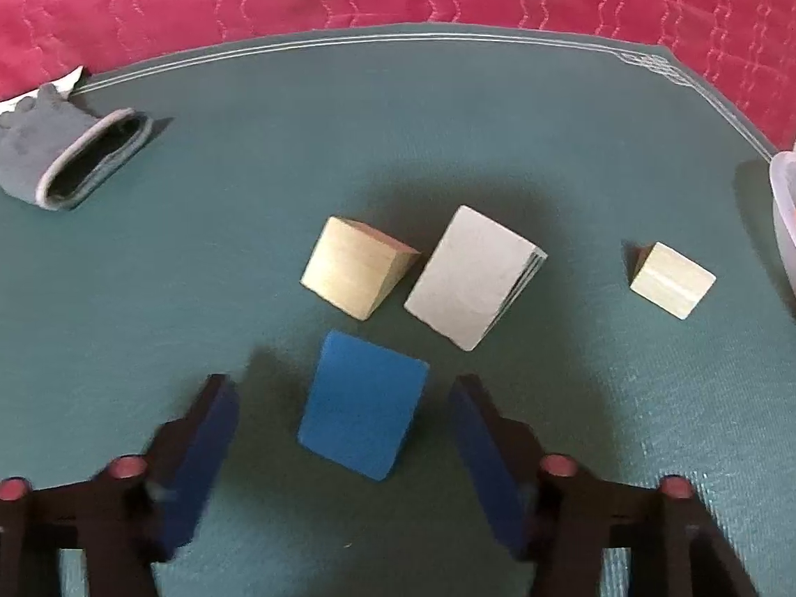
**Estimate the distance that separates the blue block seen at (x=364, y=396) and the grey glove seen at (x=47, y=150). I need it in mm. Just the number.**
253

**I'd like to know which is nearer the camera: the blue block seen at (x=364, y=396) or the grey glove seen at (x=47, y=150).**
blue block

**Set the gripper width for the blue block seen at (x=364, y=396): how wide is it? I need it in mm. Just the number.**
29

